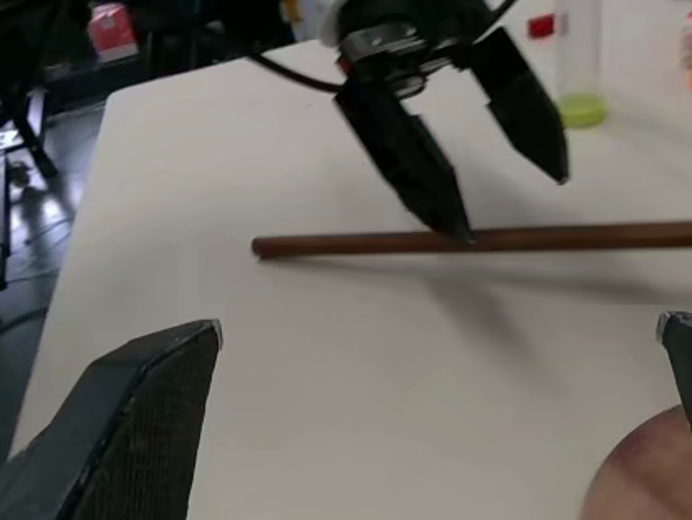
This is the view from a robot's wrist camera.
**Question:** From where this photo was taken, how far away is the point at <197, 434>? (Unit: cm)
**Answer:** Roughly 9 centimetres from the viewpoint.

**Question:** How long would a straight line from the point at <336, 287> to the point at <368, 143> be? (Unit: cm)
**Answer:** 9 centimetres or so.

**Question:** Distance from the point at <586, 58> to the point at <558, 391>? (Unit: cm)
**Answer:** approx 24 centimetres

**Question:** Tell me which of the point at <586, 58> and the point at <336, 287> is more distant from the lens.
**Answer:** The point at <586, 58> is further away.

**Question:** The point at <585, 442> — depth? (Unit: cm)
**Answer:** It's about 24 centimetres away.

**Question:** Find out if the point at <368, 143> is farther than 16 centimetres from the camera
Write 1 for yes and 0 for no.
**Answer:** 1

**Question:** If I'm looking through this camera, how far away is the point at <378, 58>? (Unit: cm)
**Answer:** 26 centimetres, roughly.

